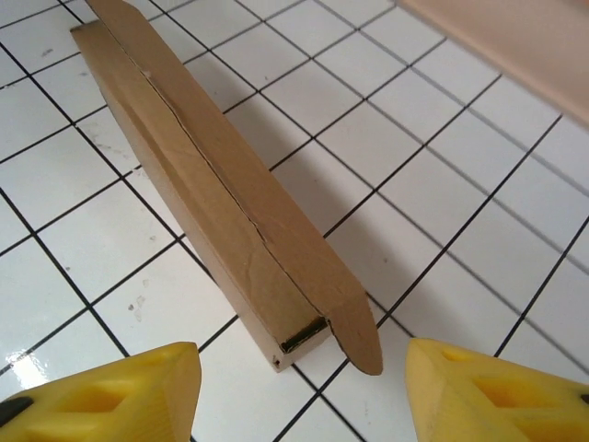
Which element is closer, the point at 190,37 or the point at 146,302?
the point at 146,302

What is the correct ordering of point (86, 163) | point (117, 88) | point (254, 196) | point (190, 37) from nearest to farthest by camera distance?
point (254, 196), point (117, 88), point (86, 163), point (190, 37)

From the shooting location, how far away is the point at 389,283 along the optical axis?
0.371 metres

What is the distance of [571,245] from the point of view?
411mm

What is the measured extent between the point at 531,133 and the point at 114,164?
526 millimetres

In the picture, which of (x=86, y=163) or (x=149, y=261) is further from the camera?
(x=86, y=163)

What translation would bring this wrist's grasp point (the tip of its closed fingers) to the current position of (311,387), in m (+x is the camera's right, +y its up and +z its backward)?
(0.013, -0.108, -0.226)

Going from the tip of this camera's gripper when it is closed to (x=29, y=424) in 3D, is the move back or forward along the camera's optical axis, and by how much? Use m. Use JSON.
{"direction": "back", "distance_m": 0.035}

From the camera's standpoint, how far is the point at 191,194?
0.210 meters

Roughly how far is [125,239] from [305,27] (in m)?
0.397

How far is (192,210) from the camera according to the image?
20.6cm

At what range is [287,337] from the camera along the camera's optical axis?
181 millimetres

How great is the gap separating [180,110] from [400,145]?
11.89 inches

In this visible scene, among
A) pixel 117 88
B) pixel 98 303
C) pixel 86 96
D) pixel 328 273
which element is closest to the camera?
pixel 328 273

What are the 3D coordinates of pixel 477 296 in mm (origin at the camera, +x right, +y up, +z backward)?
(189, -74, -373)

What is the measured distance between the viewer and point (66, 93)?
0.438 metres

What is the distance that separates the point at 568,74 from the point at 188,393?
631 mm

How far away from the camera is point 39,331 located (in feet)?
1.045

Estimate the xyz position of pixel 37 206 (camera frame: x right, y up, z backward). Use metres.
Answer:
(-0.264, 0.019, -0.369)

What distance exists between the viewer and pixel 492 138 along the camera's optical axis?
471mm

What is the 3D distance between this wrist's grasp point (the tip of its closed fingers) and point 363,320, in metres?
0.092

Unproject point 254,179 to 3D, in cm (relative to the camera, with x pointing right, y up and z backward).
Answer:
(-2.3, 2.7, -21.2)

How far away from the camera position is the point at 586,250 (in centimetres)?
41.0

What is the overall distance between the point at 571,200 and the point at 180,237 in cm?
46.1

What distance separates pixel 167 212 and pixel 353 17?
0.416 metres

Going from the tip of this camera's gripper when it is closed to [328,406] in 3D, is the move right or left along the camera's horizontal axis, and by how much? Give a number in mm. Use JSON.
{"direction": "right", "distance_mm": 27}

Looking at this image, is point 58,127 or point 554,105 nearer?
point 58,127
